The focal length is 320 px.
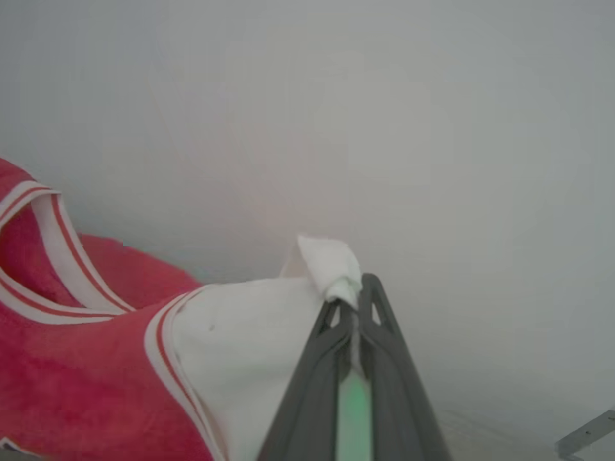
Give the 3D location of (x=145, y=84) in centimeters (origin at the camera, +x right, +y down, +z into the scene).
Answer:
(-15.9, -14.5, 33.1)

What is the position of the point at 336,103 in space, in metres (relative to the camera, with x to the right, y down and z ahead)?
(0.025, -0.112, 0.279)

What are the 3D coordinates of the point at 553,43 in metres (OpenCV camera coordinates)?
(0.176, -0.136, 0.203)

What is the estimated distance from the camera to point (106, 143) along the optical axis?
1.269ft

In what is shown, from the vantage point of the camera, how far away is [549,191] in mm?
253

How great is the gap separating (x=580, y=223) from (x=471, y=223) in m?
0.094

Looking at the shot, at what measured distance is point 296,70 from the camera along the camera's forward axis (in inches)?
10.85

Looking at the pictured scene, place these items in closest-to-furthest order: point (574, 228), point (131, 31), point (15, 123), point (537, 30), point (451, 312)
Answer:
point (537, 30), point (574, 228), point (131, 31), point (451, 312), point (15, 123)

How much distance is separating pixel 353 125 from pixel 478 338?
29.0 cm

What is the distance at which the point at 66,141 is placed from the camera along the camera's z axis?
406mm

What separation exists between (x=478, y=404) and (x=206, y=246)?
434 millimetres

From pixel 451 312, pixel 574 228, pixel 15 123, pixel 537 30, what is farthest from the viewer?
pixel 15 123

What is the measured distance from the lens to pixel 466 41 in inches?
8.77

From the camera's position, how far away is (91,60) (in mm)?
337

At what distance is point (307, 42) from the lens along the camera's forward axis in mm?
262

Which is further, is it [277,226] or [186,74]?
[277,226]

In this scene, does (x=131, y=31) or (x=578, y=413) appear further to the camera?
(x=578, y=413)

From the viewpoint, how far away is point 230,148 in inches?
13.27

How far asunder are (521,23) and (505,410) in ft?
1.540

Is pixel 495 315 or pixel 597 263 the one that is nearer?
pixel 597 263

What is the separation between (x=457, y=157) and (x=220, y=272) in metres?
0.325

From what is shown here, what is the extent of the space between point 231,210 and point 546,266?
341 millimetres

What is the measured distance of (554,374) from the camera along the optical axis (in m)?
0.353
